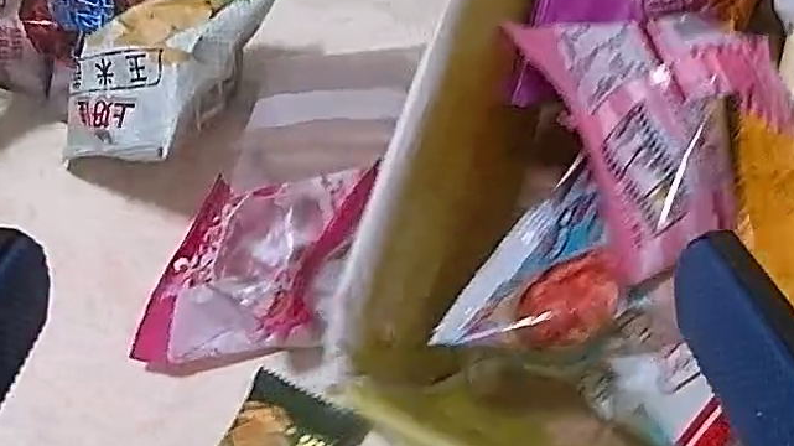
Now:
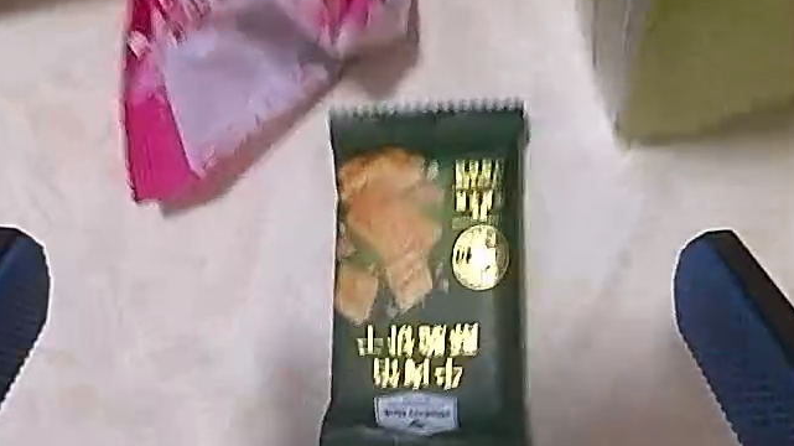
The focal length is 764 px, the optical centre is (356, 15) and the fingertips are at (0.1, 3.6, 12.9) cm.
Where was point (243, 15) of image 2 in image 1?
[226, 295]
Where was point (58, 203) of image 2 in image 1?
[94, 331]
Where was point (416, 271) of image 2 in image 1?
out of view
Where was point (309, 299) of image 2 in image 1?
out of view
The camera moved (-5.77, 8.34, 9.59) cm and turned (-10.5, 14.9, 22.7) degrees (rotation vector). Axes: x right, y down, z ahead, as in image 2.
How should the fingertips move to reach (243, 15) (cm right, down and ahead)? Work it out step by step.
Match in image 1: (226, 295)
Lens distortion: too large to triangulate
Depth by eye ≈ 19.1 cm
Right of the camera = (x - centre x) · depth / focal length = (243 - 356) · 19.1 / 764 = -2.8 cm
Down from the camera = (y - centre y) · depth / focal length = (15 - 15) · 19.1 / 764 = 0.0 cm
Offset = (right, down, depth) - fingertips = (-2.8, 0.0, 19.1) - (0.1, 3.6, 12.9) = (-2.9, -3.6, 6.2) cm
Between the fingers? no
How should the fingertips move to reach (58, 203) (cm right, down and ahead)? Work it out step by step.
Match in image 1: (94, 331)
Lens distortion: too large to triangulate
Depth by eye ≈ 20.4 cm
Right of the camera ≈ -8.6 cm
Down from the camera ≈ 5.4 cm
Offset = (right, down, depth) - fingertips = (-8.6, 5.4, 20.4) - (0.1, 3.6, 12.9) = (-8.7, 1.8, 7.5) cm
Between the fingers? no
